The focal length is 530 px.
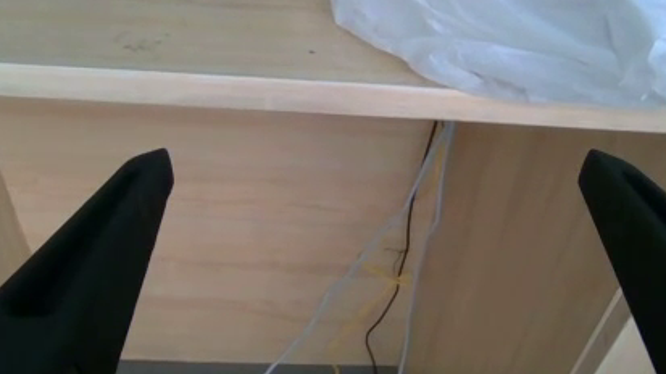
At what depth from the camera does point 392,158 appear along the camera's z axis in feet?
2.77

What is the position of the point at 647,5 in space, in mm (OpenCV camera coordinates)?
(111, -64, 184)

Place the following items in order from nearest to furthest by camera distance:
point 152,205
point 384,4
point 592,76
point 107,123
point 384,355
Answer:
point 152,205 → point 592,76 → point 384,4 → point 107,123 → point 384,355

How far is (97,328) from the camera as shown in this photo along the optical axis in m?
0.09

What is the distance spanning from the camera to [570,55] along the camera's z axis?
0.24 meters

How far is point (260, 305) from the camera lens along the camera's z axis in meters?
1.03

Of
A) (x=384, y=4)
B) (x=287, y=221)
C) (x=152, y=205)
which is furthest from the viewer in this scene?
(x=287, y=221)

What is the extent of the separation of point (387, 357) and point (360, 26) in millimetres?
923

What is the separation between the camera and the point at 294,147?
831 mm

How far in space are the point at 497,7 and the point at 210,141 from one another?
0.64 metres

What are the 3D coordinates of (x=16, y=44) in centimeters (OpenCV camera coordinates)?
(-16.6, -7.5, 27.6)

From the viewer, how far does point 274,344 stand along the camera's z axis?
1.10 metres

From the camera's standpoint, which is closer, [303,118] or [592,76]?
[592,76]

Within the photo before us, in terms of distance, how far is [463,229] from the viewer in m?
0.74

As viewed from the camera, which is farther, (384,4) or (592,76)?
(384,4)

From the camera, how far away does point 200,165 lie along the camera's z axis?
2.772 feet

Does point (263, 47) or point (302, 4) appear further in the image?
point (302, 4)

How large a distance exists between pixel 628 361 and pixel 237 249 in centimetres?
67.3

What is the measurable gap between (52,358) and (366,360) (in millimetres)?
1105

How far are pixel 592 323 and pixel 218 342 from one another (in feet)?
2.74

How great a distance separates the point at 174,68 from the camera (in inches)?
10.52

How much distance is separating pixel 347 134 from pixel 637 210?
0.72m

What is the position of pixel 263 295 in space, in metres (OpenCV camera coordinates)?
(-0.135, 0.209, 1.018)
